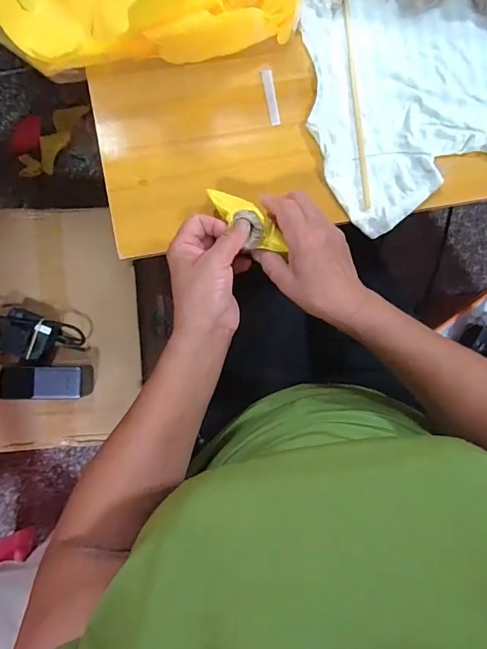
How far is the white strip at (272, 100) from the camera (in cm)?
42.7
